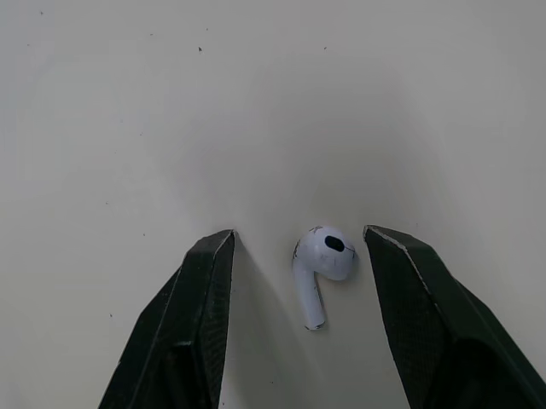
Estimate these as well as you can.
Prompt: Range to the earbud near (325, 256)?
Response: 0.098 m

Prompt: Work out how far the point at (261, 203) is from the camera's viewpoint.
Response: 0.103 m

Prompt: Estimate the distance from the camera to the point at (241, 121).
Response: 0.103 m

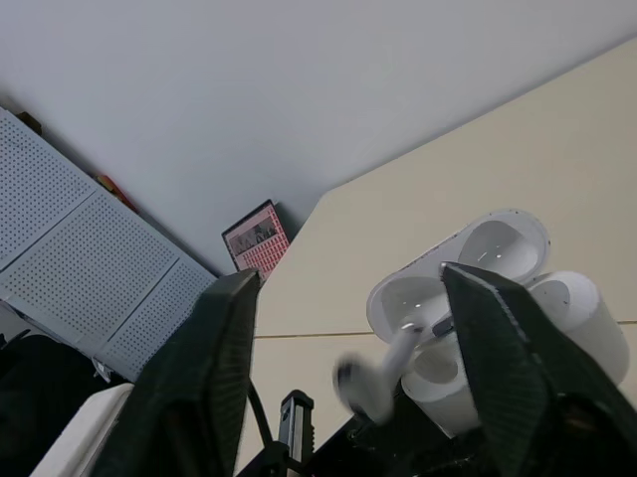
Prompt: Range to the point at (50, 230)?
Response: 1.176 m

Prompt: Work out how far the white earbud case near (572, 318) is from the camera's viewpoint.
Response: 0.089 m

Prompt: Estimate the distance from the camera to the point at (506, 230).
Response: 0.105 m

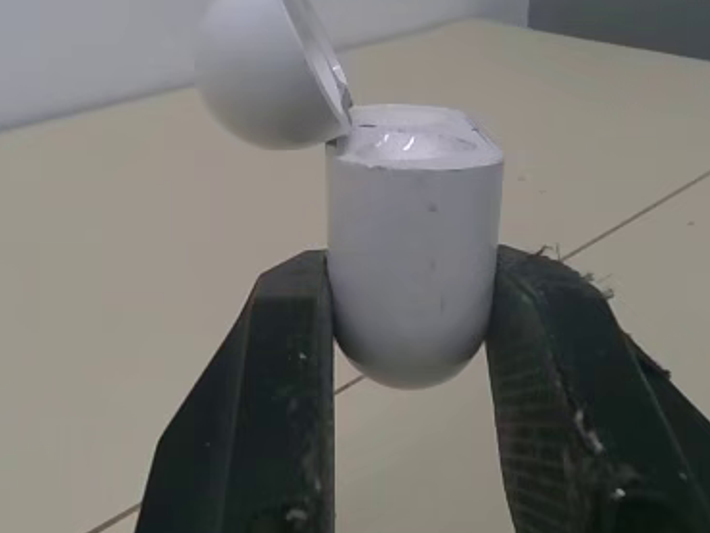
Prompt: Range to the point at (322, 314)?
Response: 0.079 m

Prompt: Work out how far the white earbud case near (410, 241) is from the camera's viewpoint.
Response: 0.080 m

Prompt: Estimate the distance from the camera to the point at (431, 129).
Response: 0.082 m

